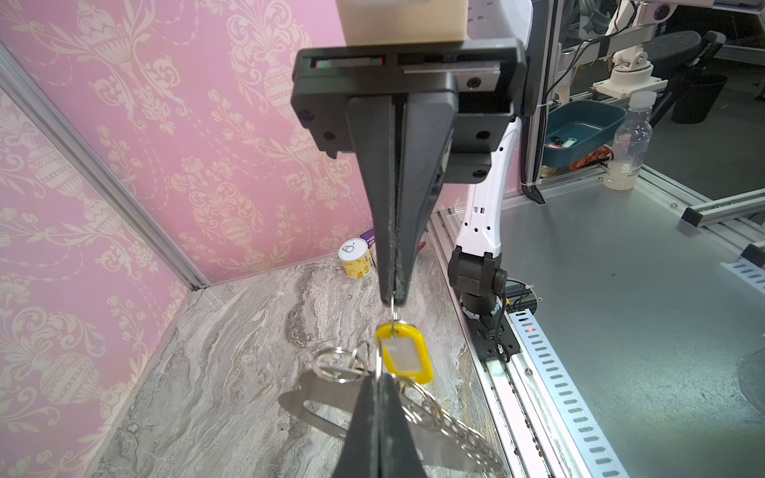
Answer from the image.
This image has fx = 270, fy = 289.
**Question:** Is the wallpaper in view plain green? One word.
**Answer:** No

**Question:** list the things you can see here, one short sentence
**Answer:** I can see gripper fingers, a metal tool, a yellow-framed item, a small yellow and white can, a white robot arm, a teal tray, a clear plastic bottle and metal rails.

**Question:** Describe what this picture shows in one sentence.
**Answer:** A robot gripper holds a metal tool and a small yellow-framed item above a marble-patterned surface, with pink patterned panels on one side and a white robot arm and a grey floor on the other.

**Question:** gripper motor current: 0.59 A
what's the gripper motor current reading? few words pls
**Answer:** 0.59 A

**Question:** Is the point at column 405, row 355 left or right of the robot hand? Tell me briefly.
**Answer:** I'm going with right.

**Question:** depth of the point at column 405, row 355
Use cm. Tell me briefly.
**Answer:** Depth: 11.9 centimeters.

